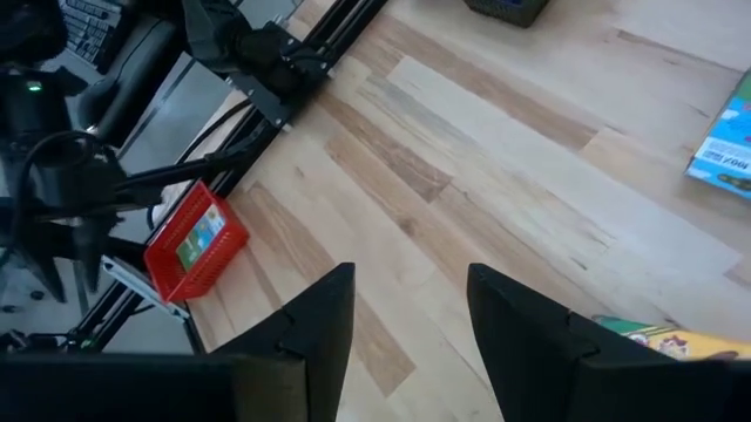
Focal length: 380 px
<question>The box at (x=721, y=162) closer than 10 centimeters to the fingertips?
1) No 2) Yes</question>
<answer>1</answer>
